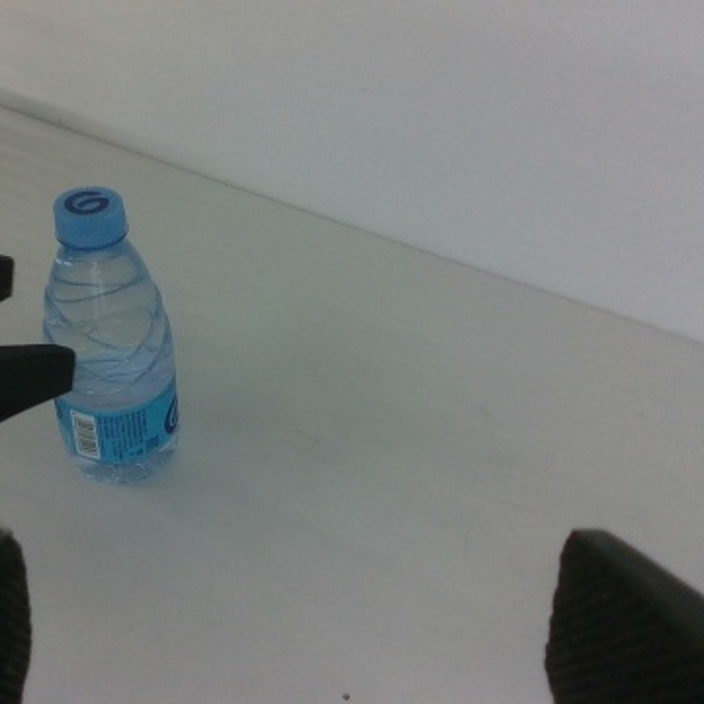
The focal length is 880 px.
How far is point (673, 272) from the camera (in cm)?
56.3
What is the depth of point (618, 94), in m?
0.516
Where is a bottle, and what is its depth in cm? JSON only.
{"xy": [106, 321], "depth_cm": 41.5}
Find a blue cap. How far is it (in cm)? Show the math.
Position in the image: (88, 212)
Endpoints: (55, 223), (125, 213)
Apparent size = √((125 - 55)² + (223 - 213)²) = 71 px
True size ≈ 3.1 cm
Depth = focal length × true size / apparent size = 880 × 3.1 / 71 = 38.4 cm
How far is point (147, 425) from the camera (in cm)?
45.8
